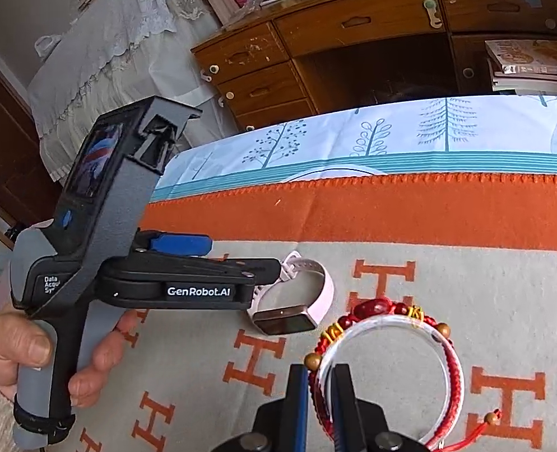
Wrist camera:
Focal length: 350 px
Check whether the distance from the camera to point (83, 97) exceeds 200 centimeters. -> No.
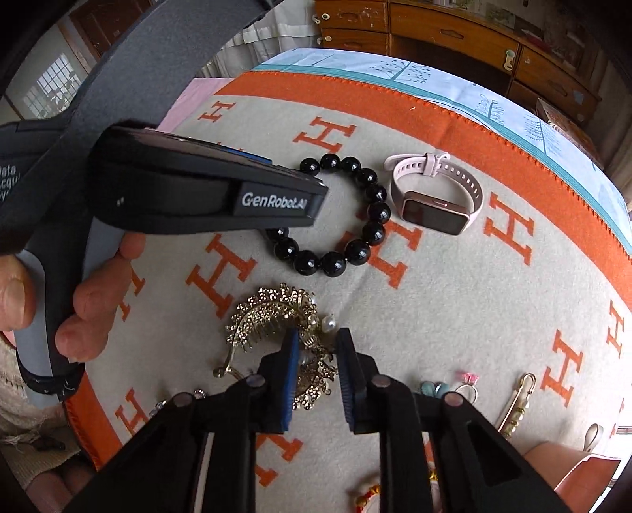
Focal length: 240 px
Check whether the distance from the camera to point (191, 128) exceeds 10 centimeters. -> Yes.
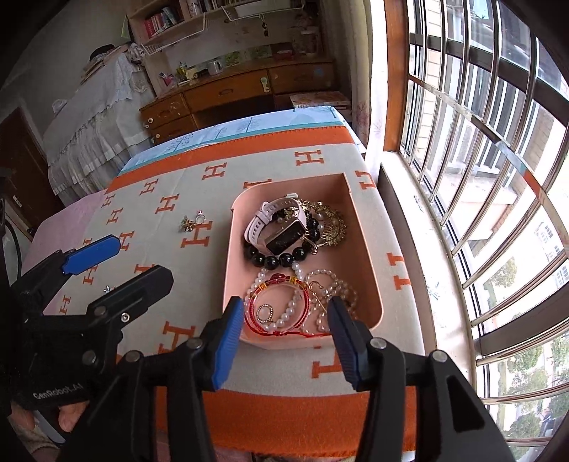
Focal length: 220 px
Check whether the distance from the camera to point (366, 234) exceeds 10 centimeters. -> Yes.
